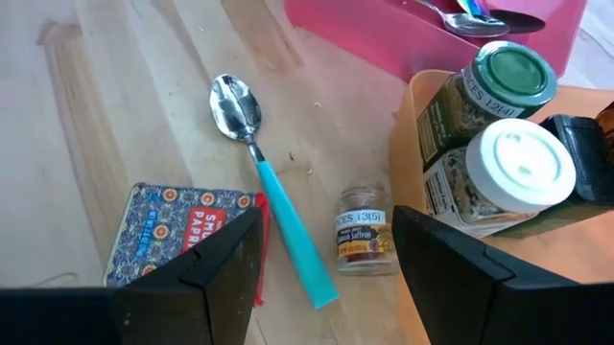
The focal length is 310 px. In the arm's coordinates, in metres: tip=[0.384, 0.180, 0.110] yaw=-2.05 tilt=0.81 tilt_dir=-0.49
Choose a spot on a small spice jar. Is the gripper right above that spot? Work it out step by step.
Small spice jar: at (366, 244)
Where the gripper would land: (322, 272)
Offset right in the image ≈ 0.026 m
Offset up in the image ≈ 0.012 m
Image right, in the arm's axes = (cos(yaw), sin(yaw)) = (cos(-2.05), sin(-2.05)) = (-0.461, -0.887)
Image up, in the arm's axes = (-sin(yaw), cos(yaw)) = (0.887, -0.461)
Move = offset right · image right + offset up · image up = 0.026 · (-0.461, -0.887) + 0.012 · (0.887, -0.461) = (-0.001, -0.029) m
Target = tip + move = (0.384, 0.180) + (-0.001, -0.029) = (0.383, 0.151) m
Distance to move = √((-0.001)² + (-0.029)²) = 0.029 m
Lined up (within 0.02 m)? 0.029 ≥ 0.02, so no
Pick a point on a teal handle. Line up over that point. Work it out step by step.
Teal handle: at (314, 277)
Where the gripper would land: (322, 272)
Offset right in the image ≈ -0.005 m
Offset up in the image ≈ -0.004 m
Image right, in the arm's axes = (cos(yaw), sin(yaw)) = (cos(-2.05), sin(-2.05)) = (-0.461, -0.887)
Image up, in the arm's axes = (-sin(yaw), cos(yaw)) = (0.887, -0.461)
Move = offset right · image right + offset up · image up = -0.005 · (-0.461, -0.887) + (-0.004) · (0.887, -0.461) = (-0.001, 0.006) m
Target = tip + move = (0.384, 0.180) + (-0.001, 0.006) = (0.383, 0.186) m
Distance to move = √((-0.001)² + 0.006²) = 0.006 m
Lined up already (within 0.02 m)? 0.006 < 0.02, so yes
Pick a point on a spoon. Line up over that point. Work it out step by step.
Spoon: at (235, 109)
Where the gripper would land: (322, 272)
Offset right in the image ≈ -0.068 m
Offset up in the image ≈ 0.124 m
Image right, in the arm's axes = (cos(yaw), sin(yaw)) = (cos(-2.05), sin(-2.05)) = (-0.461, -0.887)
Image up, in the arm's axes = (-sin(yaw), cos(yaw)) = (0.887, -0.461)
Move = offset right · image right + offset up · image up = -0.068 · (-0.461, -0.887) + 0.124 · (0.887, -0.461) = (0.141, 0.003) m
Target = tip + move = (0.384, 0.180) + (0.141, 0.003) = (0.525, 0.183) m
Distance to move = √(0.141² + 0.003²) = 0.141 m
Lined up already (within 0.02 m)? 0.141 ≥ 0.02, so no
